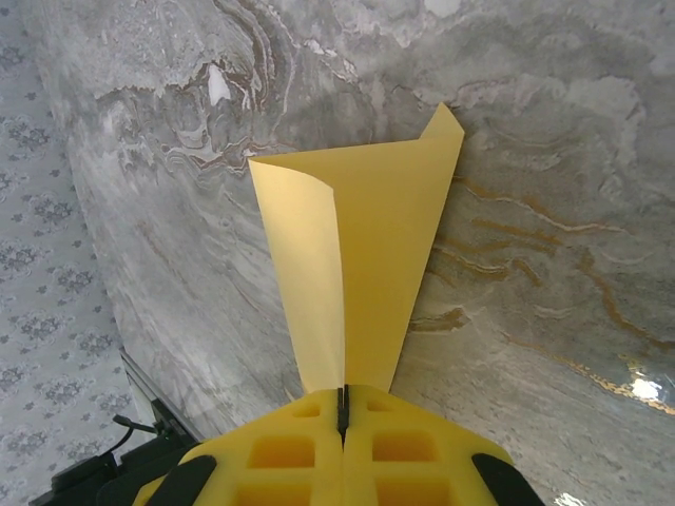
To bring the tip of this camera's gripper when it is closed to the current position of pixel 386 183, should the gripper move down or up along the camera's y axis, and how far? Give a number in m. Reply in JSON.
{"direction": "up", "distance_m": 0.052}

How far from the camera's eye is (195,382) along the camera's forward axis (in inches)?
14.81

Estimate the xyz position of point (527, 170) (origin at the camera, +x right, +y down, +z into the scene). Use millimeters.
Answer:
(43, -19, 94)

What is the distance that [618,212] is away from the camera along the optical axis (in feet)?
0.27

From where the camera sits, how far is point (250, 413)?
0.29 meters

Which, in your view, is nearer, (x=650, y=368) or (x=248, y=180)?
(x=650, y=368)

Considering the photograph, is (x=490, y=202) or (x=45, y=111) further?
(x=45, y=111)

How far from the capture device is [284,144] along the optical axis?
6.50 inches

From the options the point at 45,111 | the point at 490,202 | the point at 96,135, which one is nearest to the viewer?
the point at 490,202

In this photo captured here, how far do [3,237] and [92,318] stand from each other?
178 mm

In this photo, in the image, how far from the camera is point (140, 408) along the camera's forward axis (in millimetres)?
713

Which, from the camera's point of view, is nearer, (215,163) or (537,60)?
(537,60)

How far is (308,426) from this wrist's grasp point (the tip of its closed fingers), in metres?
0.02

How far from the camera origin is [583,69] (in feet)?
0.26

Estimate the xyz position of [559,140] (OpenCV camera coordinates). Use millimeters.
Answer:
(47, -24, 87)

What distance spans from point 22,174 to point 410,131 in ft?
2.32

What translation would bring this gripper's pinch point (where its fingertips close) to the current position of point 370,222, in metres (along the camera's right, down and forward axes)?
(0.007, -0.043, 0.009)

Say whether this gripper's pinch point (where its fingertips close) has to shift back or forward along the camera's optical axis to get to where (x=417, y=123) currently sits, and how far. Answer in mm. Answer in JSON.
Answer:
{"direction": "forward", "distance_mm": 20}

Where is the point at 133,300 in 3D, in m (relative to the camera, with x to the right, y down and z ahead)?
(-0.250, 0.058, 0.499)

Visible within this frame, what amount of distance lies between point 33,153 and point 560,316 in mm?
754

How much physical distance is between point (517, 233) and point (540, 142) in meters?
0.02

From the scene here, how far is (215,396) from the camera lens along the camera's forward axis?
0.34m

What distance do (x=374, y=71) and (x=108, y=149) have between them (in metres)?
0.36

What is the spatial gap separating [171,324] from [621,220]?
37.9cm

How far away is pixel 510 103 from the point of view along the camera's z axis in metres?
0.09

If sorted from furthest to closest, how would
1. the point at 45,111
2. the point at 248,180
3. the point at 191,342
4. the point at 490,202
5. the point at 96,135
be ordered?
the point at 45,111 → the point at 96,135 → the point at 191,342 → the point at 248,180 → the point at 490,202

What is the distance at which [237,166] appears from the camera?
20.0 centimetres
